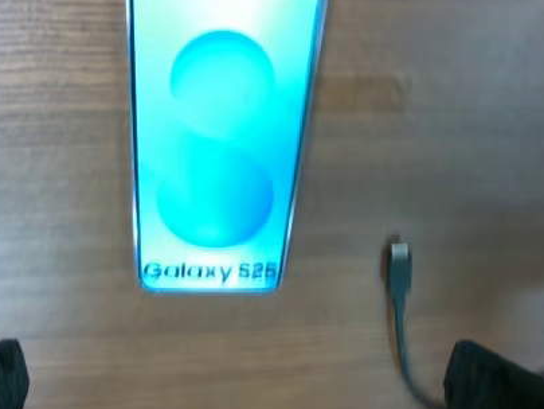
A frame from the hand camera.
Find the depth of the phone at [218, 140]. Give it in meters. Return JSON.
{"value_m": 0.178}
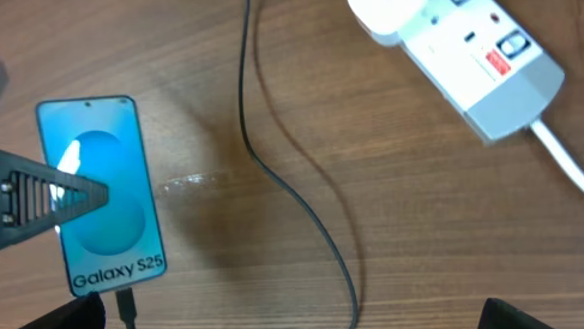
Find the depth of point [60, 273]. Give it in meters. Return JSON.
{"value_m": 0.438}
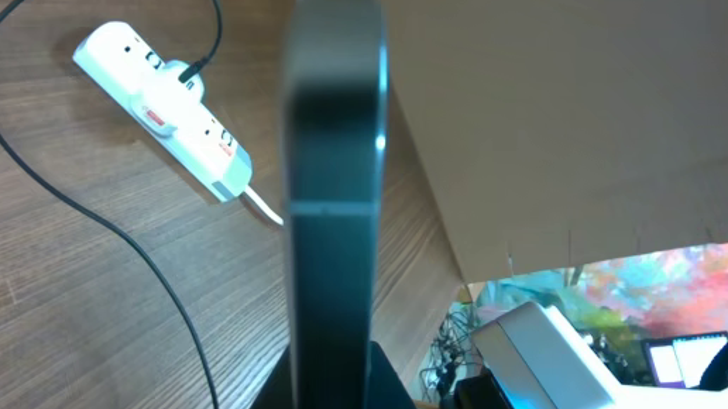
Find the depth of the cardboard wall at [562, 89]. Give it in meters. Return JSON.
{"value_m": 0.788}
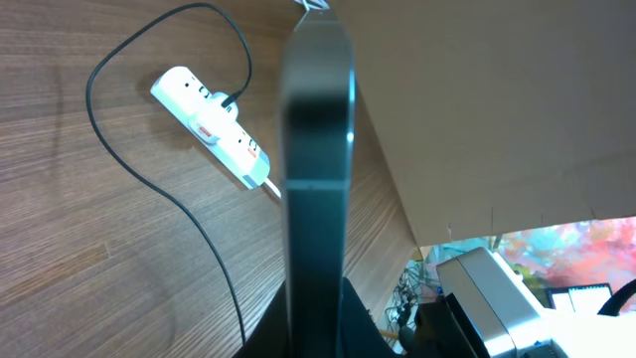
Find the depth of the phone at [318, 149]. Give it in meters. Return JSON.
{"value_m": 0.048}
